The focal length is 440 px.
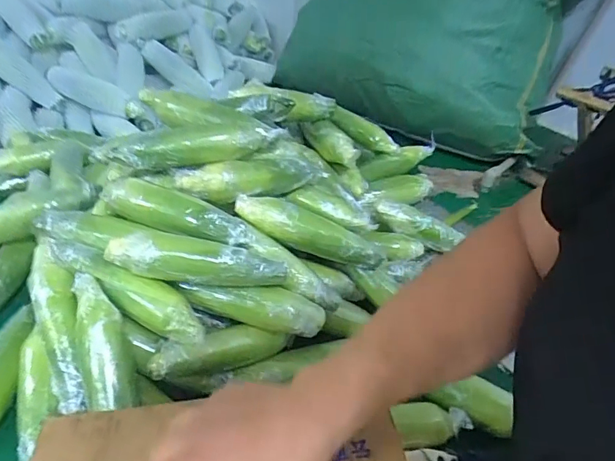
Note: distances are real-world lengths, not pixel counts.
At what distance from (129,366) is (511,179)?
37.81 inches

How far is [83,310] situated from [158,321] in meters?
0.09

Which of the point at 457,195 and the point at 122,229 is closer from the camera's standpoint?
the point at 122,229

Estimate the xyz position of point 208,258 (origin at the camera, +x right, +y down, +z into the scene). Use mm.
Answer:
(-125, 35, 555)

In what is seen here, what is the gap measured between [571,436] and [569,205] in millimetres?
205

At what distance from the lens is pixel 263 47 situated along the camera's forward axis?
1.60 metres

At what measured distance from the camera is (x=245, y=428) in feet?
0.95

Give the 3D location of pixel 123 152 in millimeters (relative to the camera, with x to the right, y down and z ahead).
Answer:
(-257, -109, 613)

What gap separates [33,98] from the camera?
1.07 metres

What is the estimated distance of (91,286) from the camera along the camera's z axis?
53.4cm

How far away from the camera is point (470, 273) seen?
1.108 feet

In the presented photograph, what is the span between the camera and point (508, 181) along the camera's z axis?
1.10m

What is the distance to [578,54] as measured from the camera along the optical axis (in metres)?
1.19

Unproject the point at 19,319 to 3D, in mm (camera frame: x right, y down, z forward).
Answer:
(-389, 120, 593)

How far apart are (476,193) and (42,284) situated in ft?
3.02

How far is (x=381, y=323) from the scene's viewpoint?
1.081 feet

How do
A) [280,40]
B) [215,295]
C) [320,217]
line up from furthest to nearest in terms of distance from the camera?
1. [280,40]
2. [320,217]
3. [215,295]

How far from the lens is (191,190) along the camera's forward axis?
0.62m

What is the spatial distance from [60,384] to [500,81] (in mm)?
1072

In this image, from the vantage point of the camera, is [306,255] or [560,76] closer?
[306,255]

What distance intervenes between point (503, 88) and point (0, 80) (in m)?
1.20

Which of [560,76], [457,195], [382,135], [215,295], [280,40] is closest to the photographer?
[215,295]

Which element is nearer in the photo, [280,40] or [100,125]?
[100,125]
